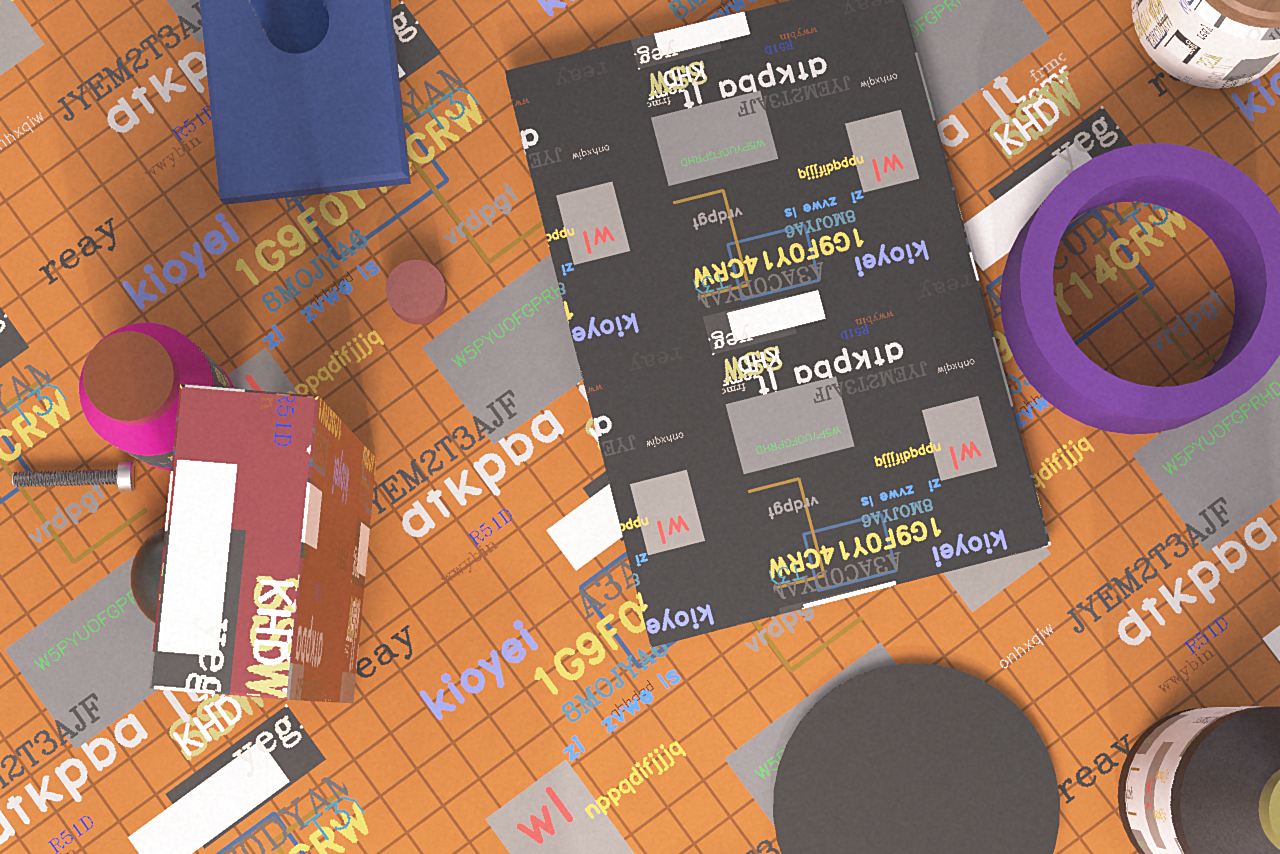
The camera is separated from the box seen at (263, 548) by 77.0cm.
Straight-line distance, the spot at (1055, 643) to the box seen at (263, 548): 32.7cm.
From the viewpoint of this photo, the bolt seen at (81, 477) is 95.5cm away.
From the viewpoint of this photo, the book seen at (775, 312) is 96.1cm away.
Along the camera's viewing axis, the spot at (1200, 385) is 92.2cm out.
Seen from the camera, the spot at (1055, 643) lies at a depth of 96.0cm.
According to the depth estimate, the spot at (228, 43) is 96.6cm from the camera.
